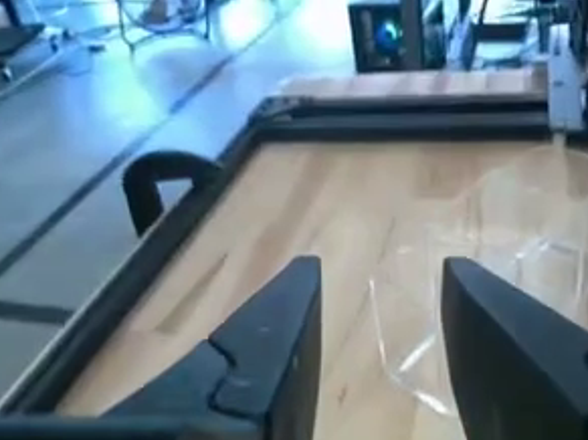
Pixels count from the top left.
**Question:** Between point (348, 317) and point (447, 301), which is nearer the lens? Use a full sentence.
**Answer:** Measured from the camera, the closer of point (447, 301) and point (348, 317) is point (447, 301).

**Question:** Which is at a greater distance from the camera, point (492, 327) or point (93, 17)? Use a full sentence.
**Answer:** Comparing point (93, 17) and point (492, 327), the more distant object is point (93, 17).

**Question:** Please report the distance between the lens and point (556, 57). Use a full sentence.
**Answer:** The image puts point (556, 57) at a depth of 72.2 cm.

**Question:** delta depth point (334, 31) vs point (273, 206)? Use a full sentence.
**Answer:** From the camera, point (334, 31) is more distant than point (273, 206) by 326.8 cm.

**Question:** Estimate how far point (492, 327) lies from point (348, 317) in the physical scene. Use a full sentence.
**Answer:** The distance from point (348, 317) to point (492, 327) is 38.2 cm.

